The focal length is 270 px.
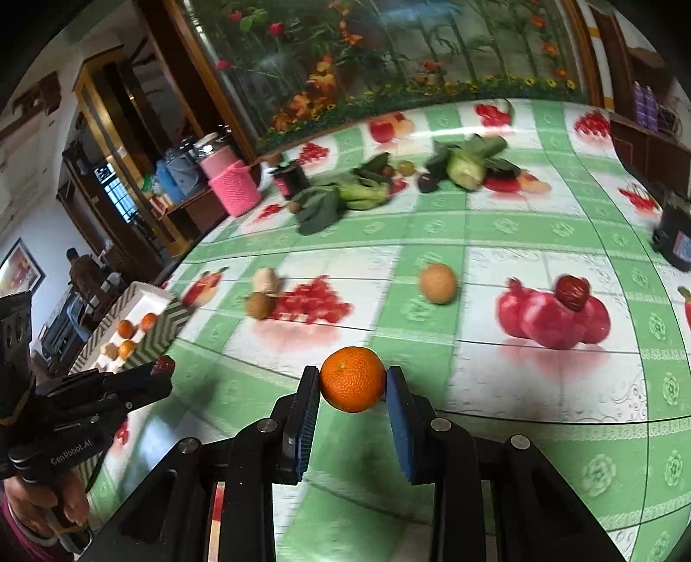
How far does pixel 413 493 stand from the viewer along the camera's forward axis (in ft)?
0.343

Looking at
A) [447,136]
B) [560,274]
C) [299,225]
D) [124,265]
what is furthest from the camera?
[124,265]

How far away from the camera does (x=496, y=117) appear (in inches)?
12.12

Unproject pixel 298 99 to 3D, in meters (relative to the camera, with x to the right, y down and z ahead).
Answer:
(-0.233, -0.993, 0.969)

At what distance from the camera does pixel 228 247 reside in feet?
1.314

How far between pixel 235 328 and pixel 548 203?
0.349 m

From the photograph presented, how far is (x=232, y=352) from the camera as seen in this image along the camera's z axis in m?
0.221

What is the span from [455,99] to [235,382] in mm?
1240

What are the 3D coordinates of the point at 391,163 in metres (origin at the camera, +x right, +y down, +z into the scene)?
(0.075, -0.247, 0.406)

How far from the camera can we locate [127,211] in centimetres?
302.3

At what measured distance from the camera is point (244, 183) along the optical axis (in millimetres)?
463

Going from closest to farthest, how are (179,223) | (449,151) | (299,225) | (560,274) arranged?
(560,274), (449,151), (299,225), (179,223)

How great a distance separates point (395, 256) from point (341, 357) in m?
0.138

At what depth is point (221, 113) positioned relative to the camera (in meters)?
1.047

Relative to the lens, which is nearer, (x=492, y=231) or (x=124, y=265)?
(x=492, y=231)

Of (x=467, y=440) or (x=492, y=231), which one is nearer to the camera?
(x=467, y=440)

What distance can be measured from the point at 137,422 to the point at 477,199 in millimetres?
440

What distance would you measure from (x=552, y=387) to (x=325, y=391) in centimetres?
12.2

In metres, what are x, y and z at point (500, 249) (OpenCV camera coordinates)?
(0.126, -0.048, 0.190)

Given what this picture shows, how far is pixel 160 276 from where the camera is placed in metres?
2.997

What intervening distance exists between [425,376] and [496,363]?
0.043 meters

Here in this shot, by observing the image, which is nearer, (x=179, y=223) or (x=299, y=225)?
(x=299, y=225)

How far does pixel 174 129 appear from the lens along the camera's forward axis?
1449 millimetres
